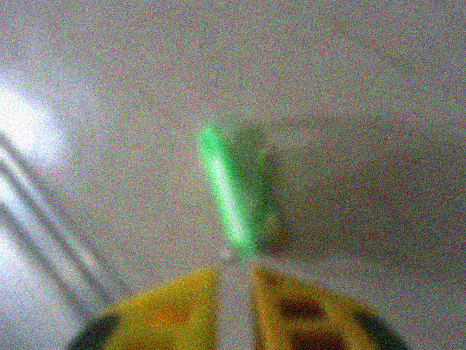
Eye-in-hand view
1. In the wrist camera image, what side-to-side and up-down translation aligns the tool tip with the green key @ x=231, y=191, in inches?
Left by 0.0 in, up by 0.9 in.
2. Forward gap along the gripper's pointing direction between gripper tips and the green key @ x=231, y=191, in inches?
0.8 in.
